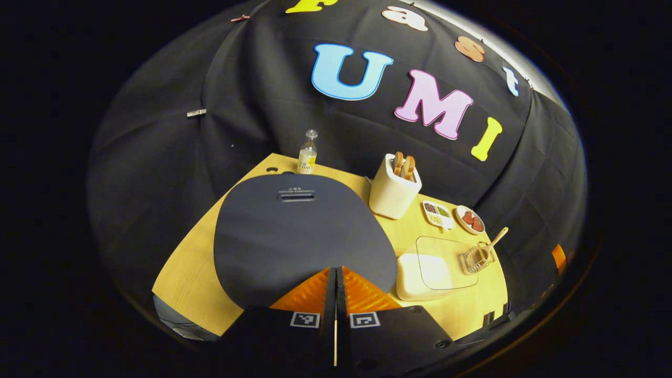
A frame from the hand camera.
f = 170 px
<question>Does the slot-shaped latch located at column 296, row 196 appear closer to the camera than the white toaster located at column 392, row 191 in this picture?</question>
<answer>Yes.</answer>
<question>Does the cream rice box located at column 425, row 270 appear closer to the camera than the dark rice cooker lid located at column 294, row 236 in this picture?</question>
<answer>No.</answer>
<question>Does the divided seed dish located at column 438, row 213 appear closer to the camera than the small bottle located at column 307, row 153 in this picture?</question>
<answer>No.</answer>
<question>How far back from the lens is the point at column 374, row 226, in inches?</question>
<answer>7.6 inches.</answer>
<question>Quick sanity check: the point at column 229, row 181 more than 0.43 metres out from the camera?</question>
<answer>Yes.</answer>
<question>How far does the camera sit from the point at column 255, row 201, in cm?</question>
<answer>18.1 centimetres.</answer>
